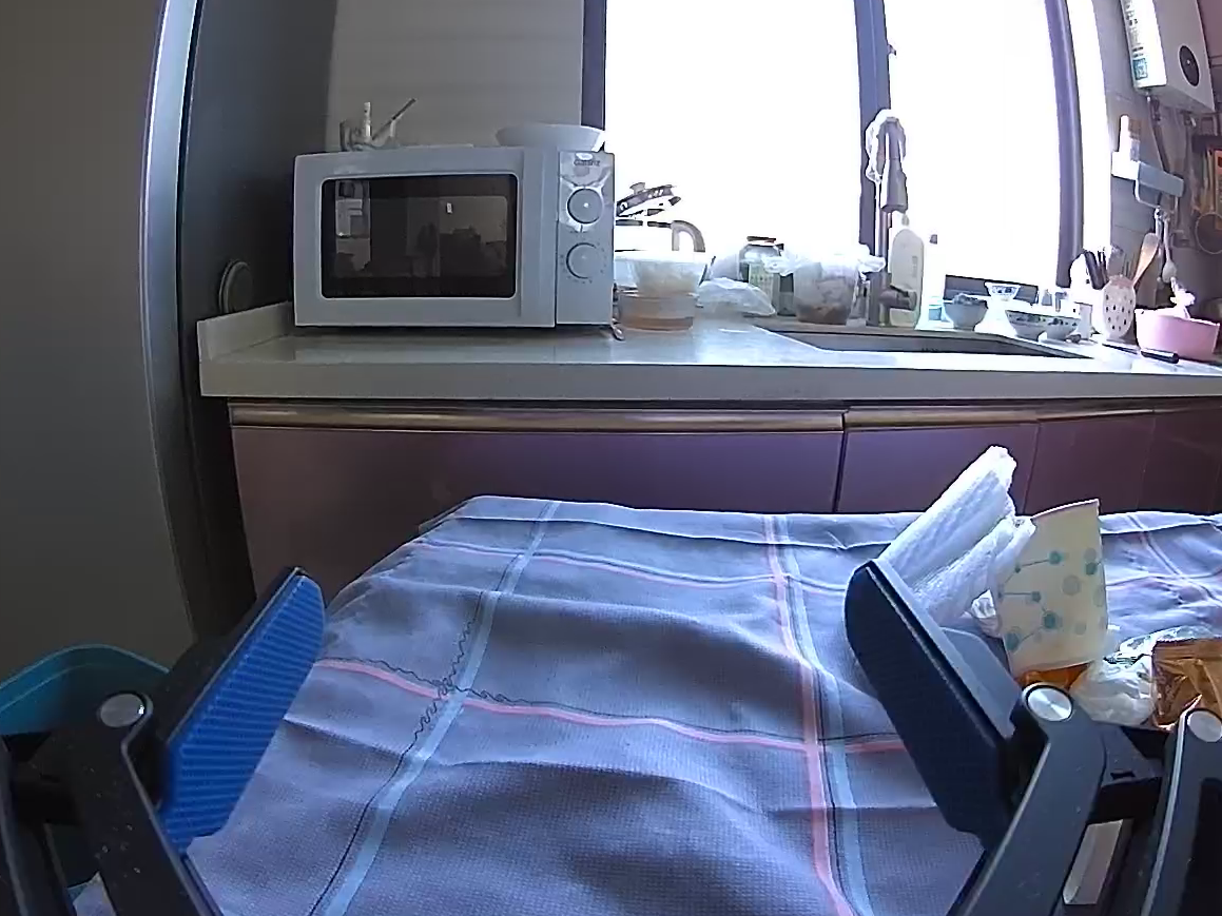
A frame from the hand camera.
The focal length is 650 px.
the microwave, width -> 245mm.
Figure out whether the tall grey fridge or the blue bin is nearer the camera. -> The blue bin.
